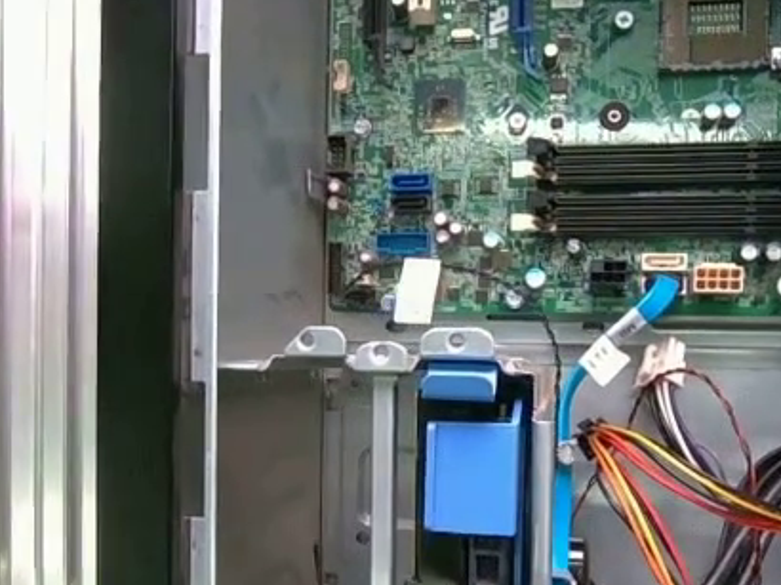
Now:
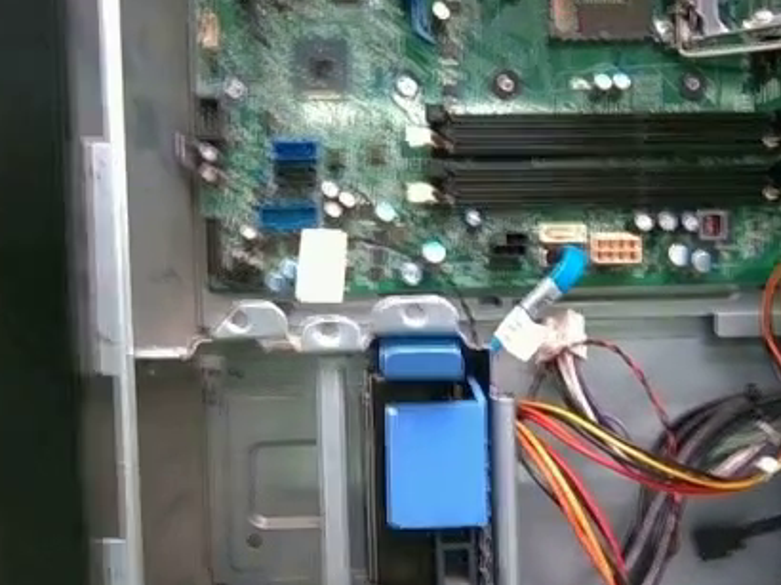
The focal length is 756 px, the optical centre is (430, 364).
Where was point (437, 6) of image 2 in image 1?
[547, 44]
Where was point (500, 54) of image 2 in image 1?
[609, 86]
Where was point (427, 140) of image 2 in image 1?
[529, 171]
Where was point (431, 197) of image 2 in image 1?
[531, 225]
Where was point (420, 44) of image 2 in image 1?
[530, 81]
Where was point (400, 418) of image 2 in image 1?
[439, 433]
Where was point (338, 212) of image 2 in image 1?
[445, 238]
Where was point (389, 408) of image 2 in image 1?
[430, 424]
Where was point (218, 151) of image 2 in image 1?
[342, 183]
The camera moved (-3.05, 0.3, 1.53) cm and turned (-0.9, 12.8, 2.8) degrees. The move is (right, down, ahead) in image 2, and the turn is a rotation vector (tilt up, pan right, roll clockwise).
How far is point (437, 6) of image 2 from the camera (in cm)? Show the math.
Same point in image 1: (547, 44)
Lens distortion: small
Without the rotation = (547, 44) rotated by (0.9, -12.8, -2.8) degrees = (361, 31)
Parallax in x = 361 - 437 = -76 px
Pixels from centre = 361 - 430 = -69 px
Depth = (focal length * move right - pixels from centre * move ahead) / parallax = (756 * (-3.05) - (-69) * 1.53) / (-76) = (-2305.8 - (-105.57)) / (-76) = -2200.23 / (-76) = 29.0 cm
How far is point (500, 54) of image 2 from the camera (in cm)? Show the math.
Same point in image 1: (609, 86)
Lens distortion: small
Without the rotation = (609, 86) rotated by (0.9, -12.8, -2.8) degrees = (424, 75)
Parallax in x = 424 - 500 = -76 px
Pixels from centre = 424 - 430 = -6 px
Depth = (focal length * move right - pixels from centre * move ahead) / parallax = (756 * (-3.05) - (-6) * 1.53) / (-76) = (-2305.8 - (-9.18)) / (-76) = -2296.62 / (-76) = 30.2 cm
